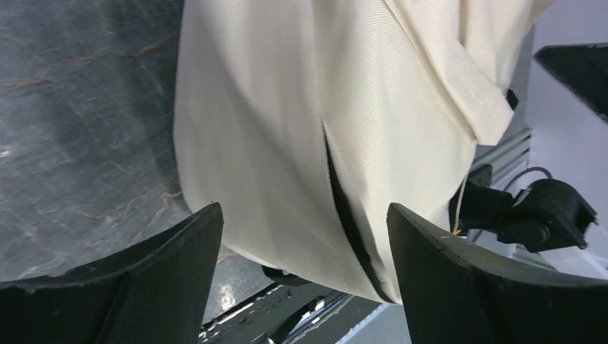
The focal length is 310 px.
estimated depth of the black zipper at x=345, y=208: 131 mm
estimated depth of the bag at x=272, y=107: 129 mm
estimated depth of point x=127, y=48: 175 mm
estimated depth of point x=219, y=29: 130 mm
